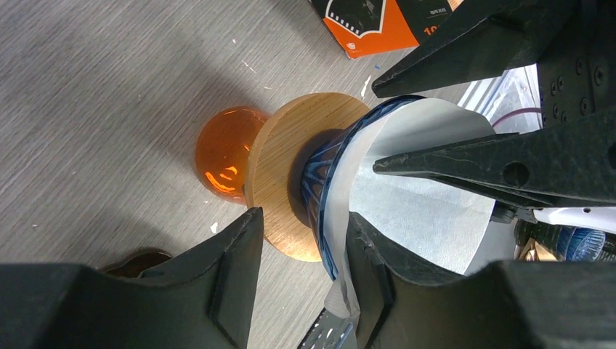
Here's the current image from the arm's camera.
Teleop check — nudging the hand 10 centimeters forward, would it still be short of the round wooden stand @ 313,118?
no
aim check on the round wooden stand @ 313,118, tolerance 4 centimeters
yes
